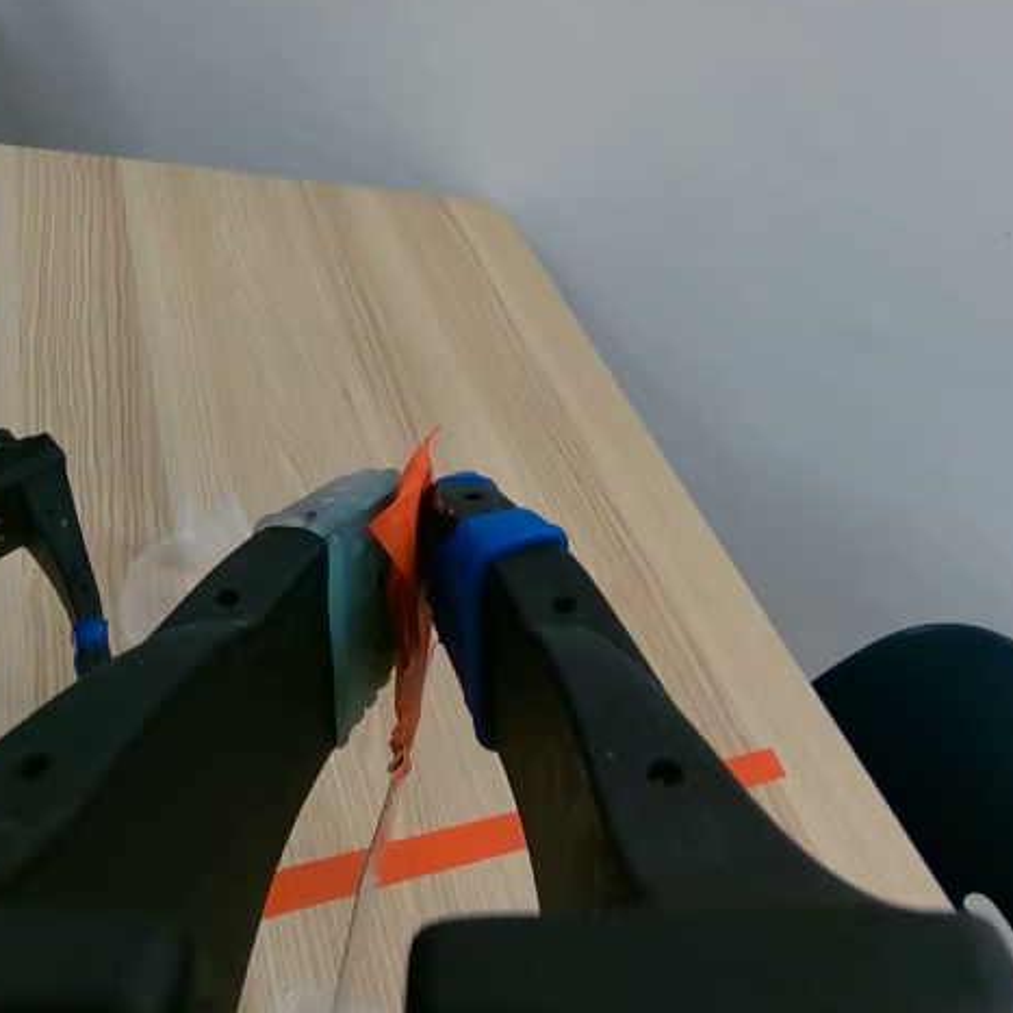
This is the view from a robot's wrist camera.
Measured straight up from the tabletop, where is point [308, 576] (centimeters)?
Relative to the tabletop, the height of point [308, 576] is 34.5 centimeters.
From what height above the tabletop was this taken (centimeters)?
The camera is 42.4 centimeters above the tabletop.
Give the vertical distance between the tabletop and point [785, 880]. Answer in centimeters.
Point [785, 880] is 37.5 centimeters above the tabletop.
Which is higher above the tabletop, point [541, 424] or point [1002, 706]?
Of point [541, 424] and point [1002, 706], point [1002, 706] is higher.
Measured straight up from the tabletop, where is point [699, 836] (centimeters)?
Measured up from the tabletop, point [699, 836] is at 37.2 centimeters.
